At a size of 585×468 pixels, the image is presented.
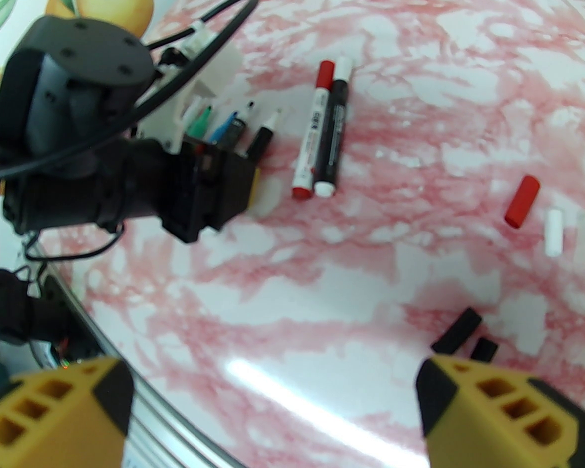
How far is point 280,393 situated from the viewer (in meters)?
0.235

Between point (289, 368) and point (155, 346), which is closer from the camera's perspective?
point (289, 368)

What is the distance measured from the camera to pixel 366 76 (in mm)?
285

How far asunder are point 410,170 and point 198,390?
25.8 centimetres

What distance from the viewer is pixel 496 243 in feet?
0.659

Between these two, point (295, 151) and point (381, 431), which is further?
point (295, 151)

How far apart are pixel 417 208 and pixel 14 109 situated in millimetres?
254

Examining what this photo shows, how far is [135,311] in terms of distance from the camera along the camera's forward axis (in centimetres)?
32.3

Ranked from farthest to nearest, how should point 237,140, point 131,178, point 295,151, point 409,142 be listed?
point 237,140
point 295,151
point 409,142
point 131,178

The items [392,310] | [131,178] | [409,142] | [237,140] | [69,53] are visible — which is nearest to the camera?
[69,53]

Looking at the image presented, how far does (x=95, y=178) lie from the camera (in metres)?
0.166

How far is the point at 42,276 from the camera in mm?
433

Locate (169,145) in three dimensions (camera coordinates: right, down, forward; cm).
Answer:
(-8.5, -6.1, 21.5)

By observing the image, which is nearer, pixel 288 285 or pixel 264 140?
pixel 288 285

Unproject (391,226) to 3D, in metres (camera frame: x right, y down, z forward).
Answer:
(0.073, -0.005, 0.238)

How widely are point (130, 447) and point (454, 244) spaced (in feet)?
1.238

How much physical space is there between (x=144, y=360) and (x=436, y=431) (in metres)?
0.302

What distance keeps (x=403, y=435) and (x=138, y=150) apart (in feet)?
0.871

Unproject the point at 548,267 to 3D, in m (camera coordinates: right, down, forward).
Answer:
(0.182, 0.026, 0.177)

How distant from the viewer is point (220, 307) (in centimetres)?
27.9

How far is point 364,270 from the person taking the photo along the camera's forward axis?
23.8 centimetres

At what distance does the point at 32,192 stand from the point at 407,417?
0.269 metres

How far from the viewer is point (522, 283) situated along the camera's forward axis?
0.185 meters
